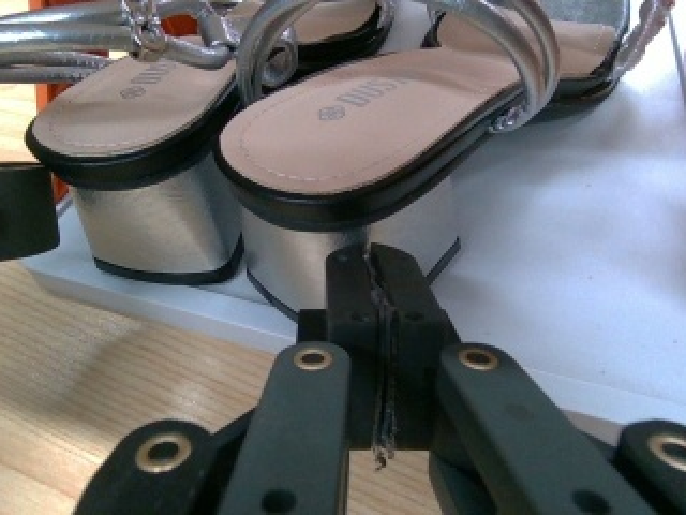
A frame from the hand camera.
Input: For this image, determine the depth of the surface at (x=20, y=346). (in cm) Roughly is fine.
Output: Its depth is about 15 centimetres.
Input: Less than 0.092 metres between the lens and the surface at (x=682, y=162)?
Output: no
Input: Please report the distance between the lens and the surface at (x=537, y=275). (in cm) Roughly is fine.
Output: It's 14 centimetres away.
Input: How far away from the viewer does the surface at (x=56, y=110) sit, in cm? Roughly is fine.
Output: Approximately 13 centimetres.
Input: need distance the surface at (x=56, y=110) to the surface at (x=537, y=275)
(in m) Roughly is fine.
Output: The distance is about 0.15 metres.
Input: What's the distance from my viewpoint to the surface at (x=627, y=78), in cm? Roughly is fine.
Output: Roughly 20 centimetres.
